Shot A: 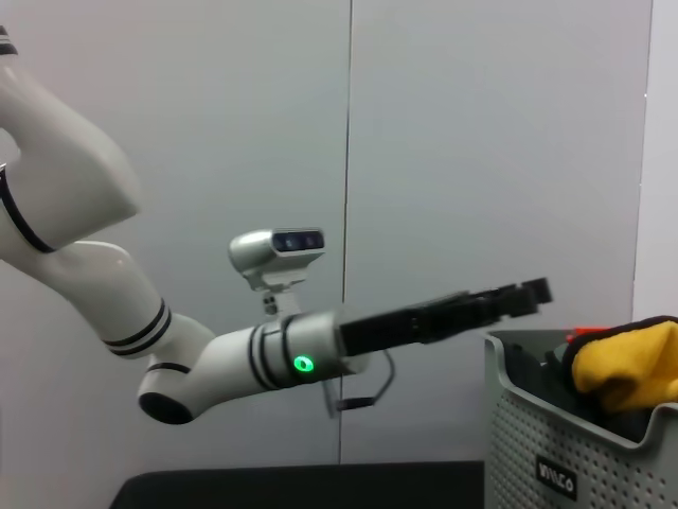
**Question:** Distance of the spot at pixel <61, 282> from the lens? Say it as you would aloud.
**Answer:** Forty-three centimetres

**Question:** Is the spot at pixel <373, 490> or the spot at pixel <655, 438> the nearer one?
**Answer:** The spot at pixel <655, 438>

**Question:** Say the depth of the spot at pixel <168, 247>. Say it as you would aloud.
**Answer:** Seventy-five centimetres

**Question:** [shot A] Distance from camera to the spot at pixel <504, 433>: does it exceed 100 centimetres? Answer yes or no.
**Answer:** No

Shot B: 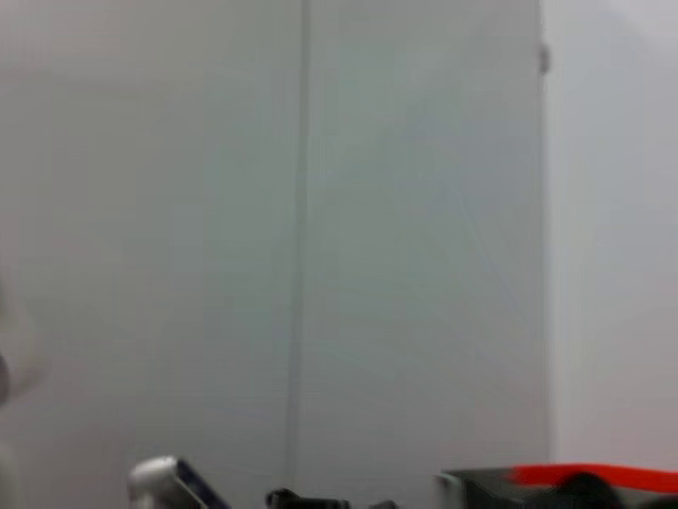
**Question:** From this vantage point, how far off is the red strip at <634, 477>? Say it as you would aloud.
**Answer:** Seventy-five centimetres

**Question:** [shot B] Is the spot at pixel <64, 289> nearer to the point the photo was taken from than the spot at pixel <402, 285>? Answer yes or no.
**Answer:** Yes

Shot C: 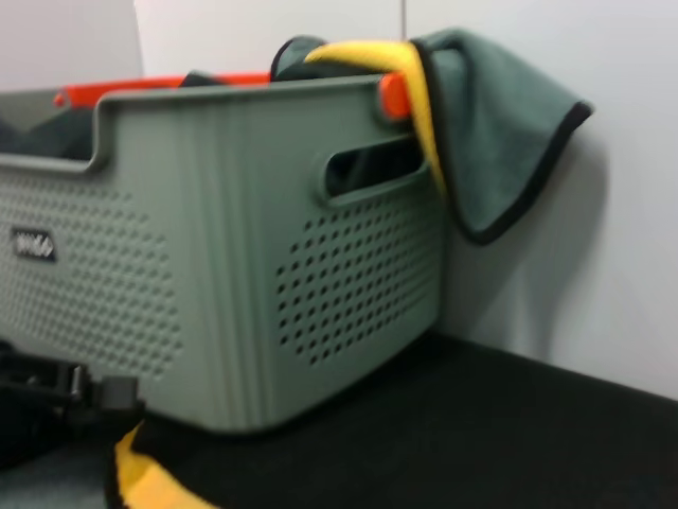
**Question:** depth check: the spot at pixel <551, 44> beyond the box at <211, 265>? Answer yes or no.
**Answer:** Yes

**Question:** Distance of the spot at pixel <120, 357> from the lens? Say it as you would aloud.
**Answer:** Thirty-nine centimetres

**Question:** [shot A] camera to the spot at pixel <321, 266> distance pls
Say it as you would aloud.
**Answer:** Seventy-eight centimetres

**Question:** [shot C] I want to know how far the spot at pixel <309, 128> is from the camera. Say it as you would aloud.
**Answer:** Thirty-four centimetres

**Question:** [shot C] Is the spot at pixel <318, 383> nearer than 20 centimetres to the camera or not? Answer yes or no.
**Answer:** No

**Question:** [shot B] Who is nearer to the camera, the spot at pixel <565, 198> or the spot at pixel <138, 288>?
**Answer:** The spot at pixel <138, 288>

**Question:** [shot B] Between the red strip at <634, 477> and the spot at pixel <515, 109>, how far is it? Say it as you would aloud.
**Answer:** Fifty-five centimetres

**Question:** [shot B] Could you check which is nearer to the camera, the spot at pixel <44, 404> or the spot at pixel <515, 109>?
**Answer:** The spot at pixel <44, 404>

